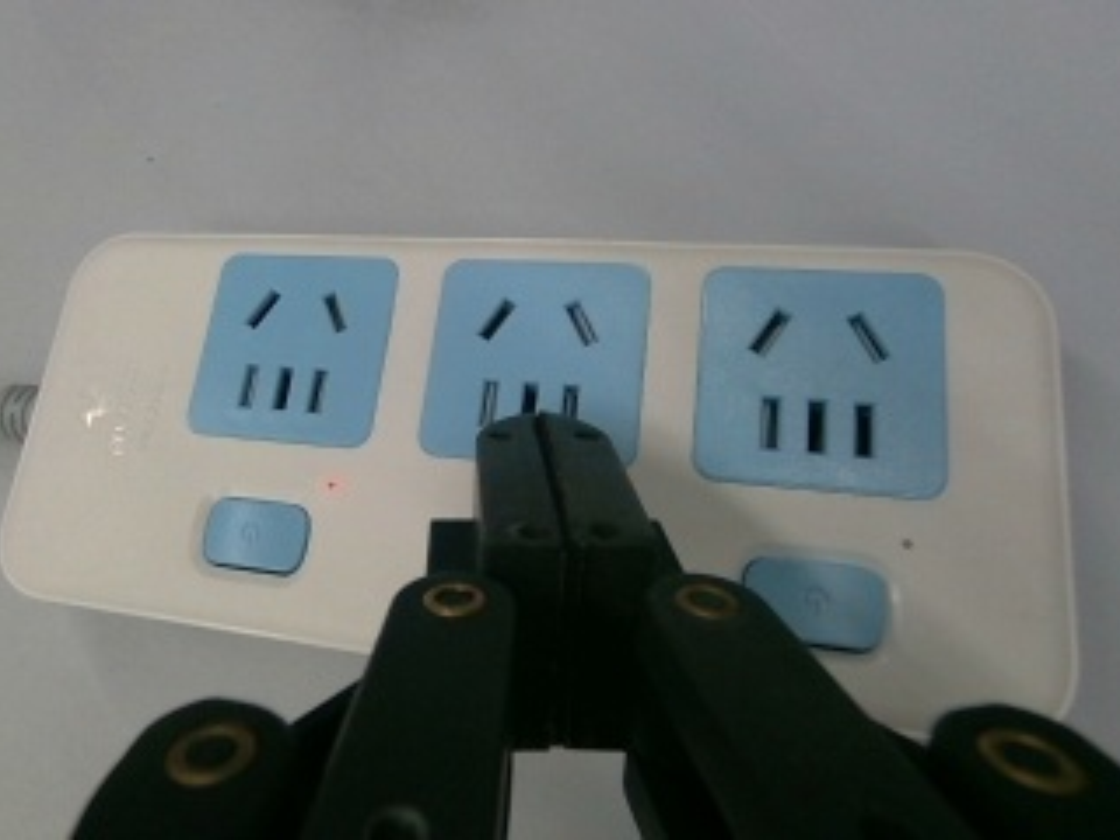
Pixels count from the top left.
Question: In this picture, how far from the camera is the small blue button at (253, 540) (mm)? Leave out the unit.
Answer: 122

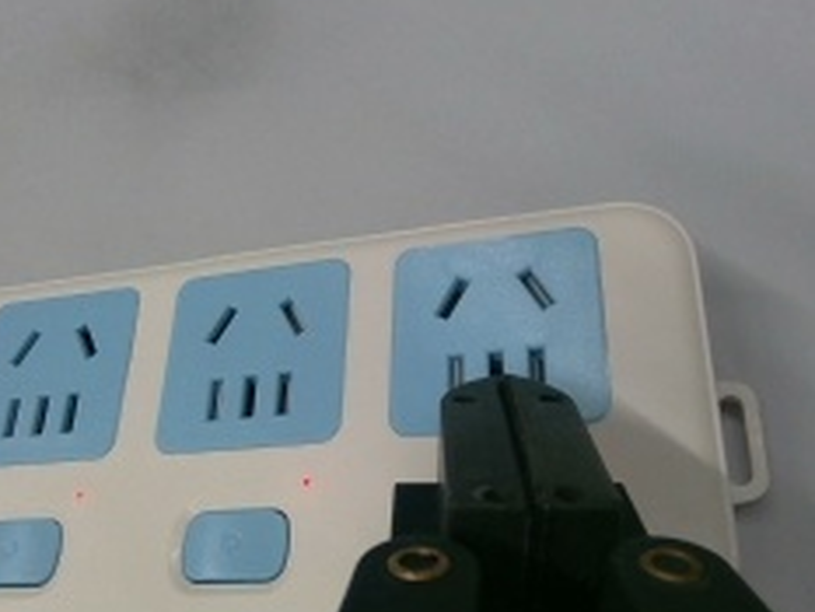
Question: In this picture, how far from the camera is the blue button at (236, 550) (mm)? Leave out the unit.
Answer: 119

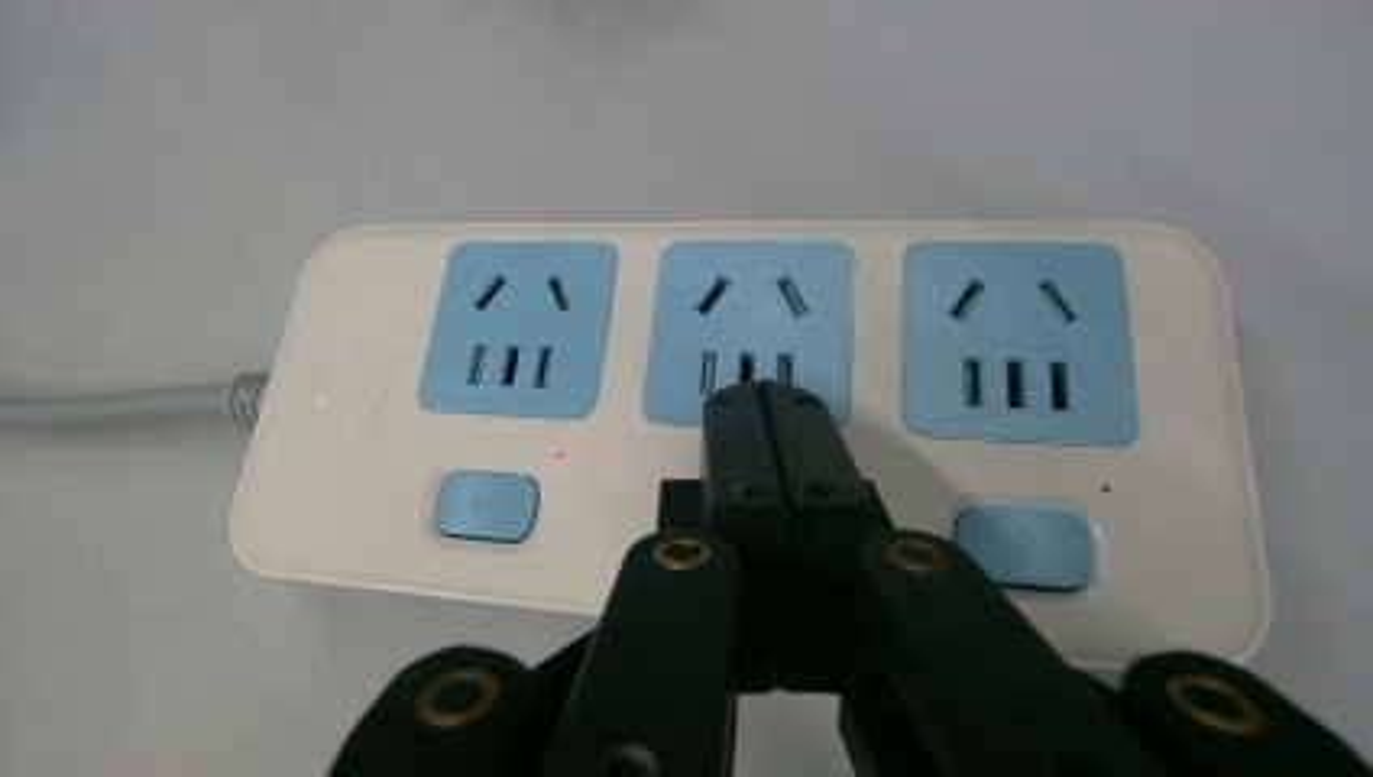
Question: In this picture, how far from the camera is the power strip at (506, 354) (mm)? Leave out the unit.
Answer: 125

